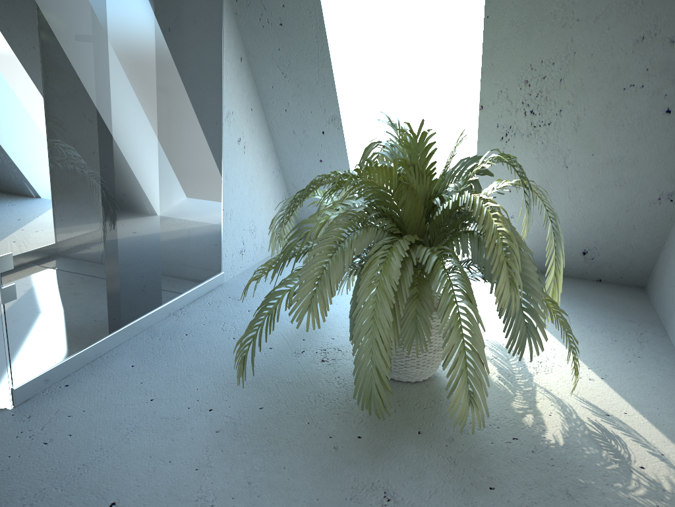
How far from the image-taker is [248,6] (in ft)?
8.32

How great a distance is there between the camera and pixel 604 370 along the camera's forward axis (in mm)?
2204

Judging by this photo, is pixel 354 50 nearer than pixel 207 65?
No

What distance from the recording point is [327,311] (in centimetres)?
259

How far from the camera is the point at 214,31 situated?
246cm

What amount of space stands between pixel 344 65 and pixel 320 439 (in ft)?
6.00

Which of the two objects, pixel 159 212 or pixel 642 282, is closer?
pixel 159 212

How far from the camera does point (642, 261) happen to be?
3.03m

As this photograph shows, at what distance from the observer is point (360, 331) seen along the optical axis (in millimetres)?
1611

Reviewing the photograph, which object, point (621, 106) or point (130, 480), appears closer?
point (130, 480)

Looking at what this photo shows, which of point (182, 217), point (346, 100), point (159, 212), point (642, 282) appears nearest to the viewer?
point (159, 212)

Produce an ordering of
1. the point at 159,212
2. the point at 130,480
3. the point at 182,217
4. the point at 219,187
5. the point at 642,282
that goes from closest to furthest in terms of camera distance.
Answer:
the point at 130,480 → the point at 159,212 → the point at 182,217 → the point at 219,187 → the point at 642,282

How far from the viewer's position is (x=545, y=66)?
2340 millimetres

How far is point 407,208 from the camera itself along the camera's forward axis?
1851mm

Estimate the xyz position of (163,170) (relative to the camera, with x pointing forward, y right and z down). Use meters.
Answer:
(2.26, -0.67, -0.32)

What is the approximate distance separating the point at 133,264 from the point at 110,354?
1.09 feet

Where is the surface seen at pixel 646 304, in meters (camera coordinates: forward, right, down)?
(2.93, 1.55, 0.26)

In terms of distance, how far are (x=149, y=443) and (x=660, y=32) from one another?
86.1 inches

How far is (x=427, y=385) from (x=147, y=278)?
113 cm

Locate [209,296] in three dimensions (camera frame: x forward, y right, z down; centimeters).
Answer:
(268, -59, 20)

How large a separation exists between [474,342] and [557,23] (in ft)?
4.44

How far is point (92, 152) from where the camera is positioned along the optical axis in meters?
1.88

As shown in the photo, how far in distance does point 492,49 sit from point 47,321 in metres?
1.92
